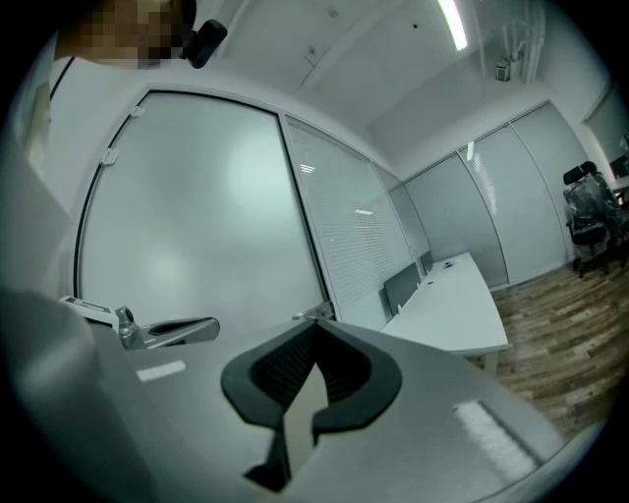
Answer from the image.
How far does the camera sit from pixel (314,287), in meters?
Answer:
It's roughly 0.619 m from the lens.
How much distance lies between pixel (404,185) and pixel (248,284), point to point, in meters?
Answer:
~2.863 m
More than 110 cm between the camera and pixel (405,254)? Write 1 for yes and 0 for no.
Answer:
1
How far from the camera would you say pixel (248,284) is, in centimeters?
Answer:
45.8 cm from the camera.
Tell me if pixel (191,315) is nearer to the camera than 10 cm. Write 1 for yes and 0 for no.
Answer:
0
